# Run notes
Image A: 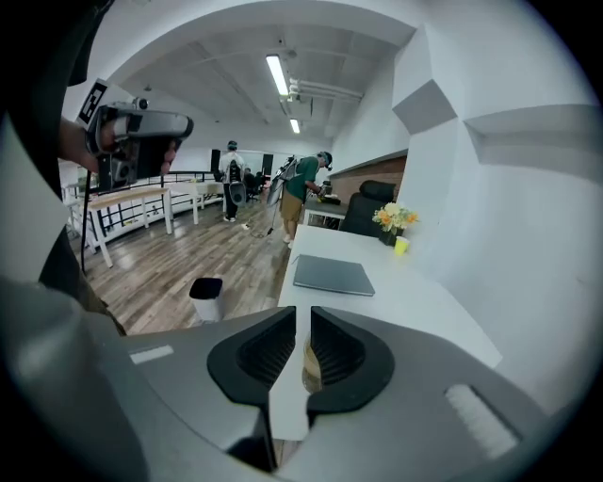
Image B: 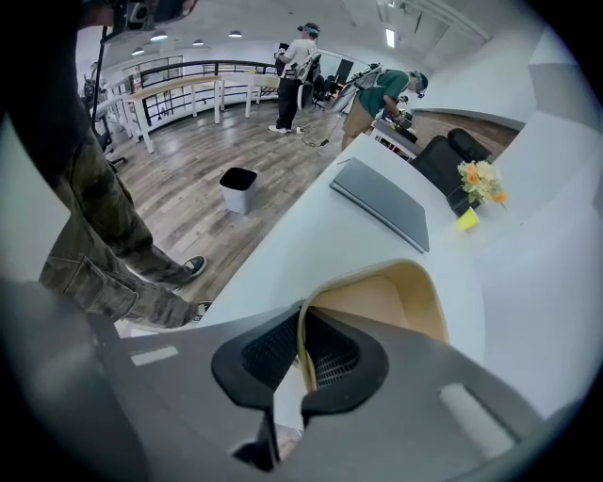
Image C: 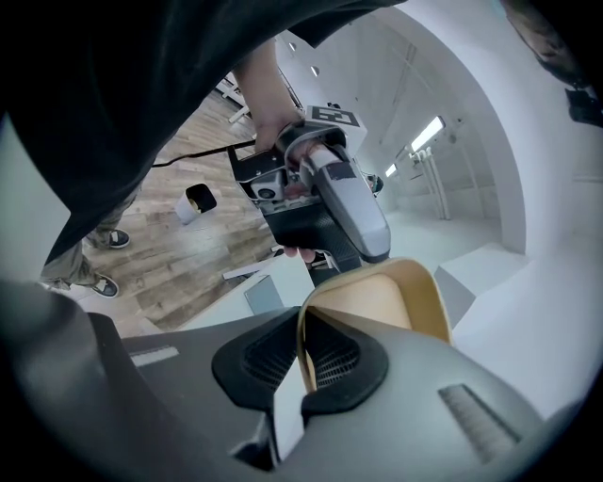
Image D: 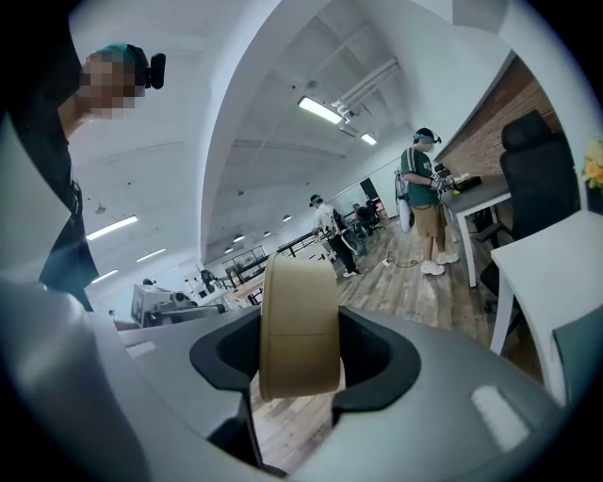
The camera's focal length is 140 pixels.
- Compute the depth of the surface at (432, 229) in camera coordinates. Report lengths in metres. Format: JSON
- {"answer_m": 1.18}
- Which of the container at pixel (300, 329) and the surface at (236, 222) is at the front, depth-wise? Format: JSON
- {"answer": "container at pixel (300, 329)"}
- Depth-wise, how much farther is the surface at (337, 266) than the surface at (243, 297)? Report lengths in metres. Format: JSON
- {"answer_m": 1.68}
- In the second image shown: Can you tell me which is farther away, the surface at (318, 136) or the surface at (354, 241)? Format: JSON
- {"answer": "surface at (318, 136)"}
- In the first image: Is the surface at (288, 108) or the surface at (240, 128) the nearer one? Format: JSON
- {"answer": "surface at (288, 108)"}
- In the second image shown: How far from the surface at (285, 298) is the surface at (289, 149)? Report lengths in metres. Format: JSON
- {"answer_m": 2.04}
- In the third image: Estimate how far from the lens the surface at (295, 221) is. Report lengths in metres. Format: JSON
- {"answer_m": 0.16}
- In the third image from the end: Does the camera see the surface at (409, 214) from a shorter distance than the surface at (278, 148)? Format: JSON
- {"answer": true}
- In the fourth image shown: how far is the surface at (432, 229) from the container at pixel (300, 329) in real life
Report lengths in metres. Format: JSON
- {"answer_m": 1.77}
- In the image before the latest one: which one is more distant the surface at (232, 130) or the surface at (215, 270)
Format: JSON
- {"answer": "surface at (232, 130)"}
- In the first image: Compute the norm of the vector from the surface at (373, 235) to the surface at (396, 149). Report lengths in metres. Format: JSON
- {"answer_m": 0.76}
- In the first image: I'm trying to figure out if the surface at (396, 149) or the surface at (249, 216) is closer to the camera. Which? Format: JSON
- {"answer": "surface at (396, 149)"}
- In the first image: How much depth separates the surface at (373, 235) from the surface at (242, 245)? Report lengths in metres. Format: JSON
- {"answer_m": 0.96}
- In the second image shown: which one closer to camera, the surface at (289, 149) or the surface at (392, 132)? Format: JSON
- {"answer": "surface at (392, 132)"}
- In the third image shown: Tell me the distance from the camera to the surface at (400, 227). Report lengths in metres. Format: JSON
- {"answer_m": 2.67}
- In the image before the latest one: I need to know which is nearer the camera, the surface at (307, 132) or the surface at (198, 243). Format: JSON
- {"answer": "surface at (307, 132)"}
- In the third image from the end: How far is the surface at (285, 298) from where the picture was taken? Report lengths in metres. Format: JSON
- {"answer_m": 0.13}
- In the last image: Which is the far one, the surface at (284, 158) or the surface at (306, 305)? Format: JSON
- {"answer": "surface at (284, 158)"}
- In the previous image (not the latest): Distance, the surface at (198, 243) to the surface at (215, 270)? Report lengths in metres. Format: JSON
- {"answer_m": 0.27}
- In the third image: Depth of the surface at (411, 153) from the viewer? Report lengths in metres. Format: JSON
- {"answer_m": 2.31}
